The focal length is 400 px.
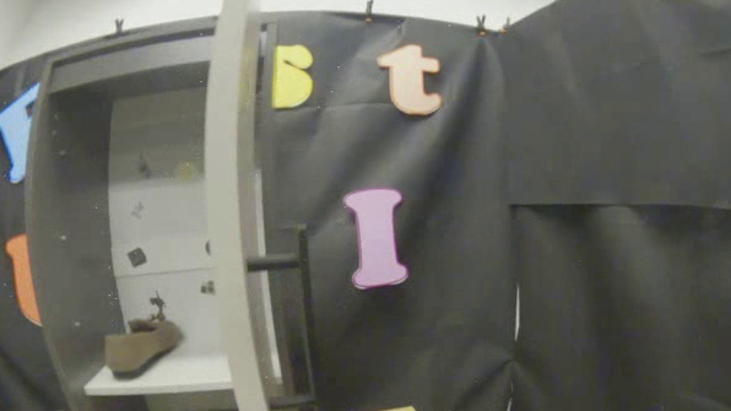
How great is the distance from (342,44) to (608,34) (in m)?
0.81

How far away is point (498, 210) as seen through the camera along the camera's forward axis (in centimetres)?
125.8

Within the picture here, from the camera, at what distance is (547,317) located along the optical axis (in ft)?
3.50

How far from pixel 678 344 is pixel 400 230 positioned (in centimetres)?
85.0

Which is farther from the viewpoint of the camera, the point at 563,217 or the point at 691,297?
the point at 563,217

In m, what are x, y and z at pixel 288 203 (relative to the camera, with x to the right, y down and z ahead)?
(-0.221, -0.014, 1.136)

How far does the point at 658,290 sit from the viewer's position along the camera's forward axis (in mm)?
689

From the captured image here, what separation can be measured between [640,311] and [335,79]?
3.728 ft

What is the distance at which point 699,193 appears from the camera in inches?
23.10

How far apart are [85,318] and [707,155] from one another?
126.5cm

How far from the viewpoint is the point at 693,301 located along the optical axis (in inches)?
23.17

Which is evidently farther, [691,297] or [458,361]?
[458,361]

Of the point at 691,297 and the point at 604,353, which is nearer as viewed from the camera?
the point at 691,297

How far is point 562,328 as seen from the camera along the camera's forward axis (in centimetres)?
99.6

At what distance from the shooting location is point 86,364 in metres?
0.54

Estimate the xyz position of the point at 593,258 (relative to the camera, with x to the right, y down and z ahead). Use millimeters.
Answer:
(591, 130, 904)

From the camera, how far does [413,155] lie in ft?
3.98

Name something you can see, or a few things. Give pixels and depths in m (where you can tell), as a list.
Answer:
- black bar handle (307, 319)
- grey shoe cabinet (72, 252): 0.594 m
- brown shoe (142, 346): 0.584 m
